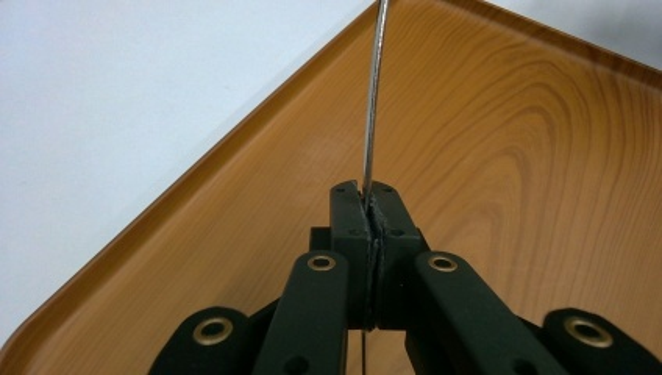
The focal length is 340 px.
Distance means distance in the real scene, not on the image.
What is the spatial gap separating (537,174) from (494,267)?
0.236ft

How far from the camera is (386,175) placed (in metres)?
0.199

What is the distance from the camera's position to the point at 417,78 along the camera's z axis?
0.795ft

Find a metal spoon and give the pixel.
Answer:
(375, 94)

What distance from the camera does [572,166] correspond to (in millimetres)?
209

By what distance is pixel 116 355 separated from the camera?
146 millimetres

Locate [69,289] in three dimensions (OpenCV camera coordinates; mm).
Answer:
(-117, 46, 151)

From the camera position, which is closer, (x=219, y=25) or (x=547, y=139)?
(x=547, y=139)

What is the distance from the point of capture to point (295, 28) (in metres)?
0.271

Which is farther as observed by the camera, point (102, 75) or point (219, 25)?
point (219, 25)

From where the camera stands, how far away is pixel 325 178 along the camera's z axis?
19.6 cm

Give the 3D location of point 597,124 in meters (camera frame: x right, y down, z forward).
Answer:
(0.181, -0.043, 0.229)

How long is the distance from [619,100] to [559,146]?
74 millimetres

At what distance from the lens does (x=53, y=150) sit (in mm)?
202

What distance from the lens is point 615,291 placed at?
170 mm

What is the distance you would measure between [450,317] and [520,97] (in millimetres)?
232

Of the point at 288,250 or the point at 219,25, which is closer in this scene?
the point at 288,250

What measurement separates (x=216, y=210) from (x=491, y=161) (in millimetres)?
165
